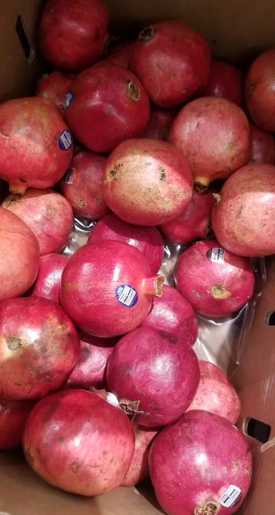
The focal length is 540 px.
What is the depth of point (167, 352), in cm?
53.2
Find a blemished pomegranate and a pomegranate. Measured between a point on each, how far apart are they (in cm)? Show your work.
Blemished pomegranate: at (78, 442), depth ≈ 47.8 cm
Pomegranate: at (108, 288), depth ≈ 52.4 cm
Gap in the image plane ≈ 13.5 cm
Depth gap = 52.4 − 47.8 = 4.6 cm
Straight-line distance = √(gap in the image plane² + depth gap²) = √(13.5² + 4.6²) = 14.3 cm
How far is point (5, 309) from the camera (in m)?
0.522
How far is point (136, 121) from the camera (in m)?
0.623
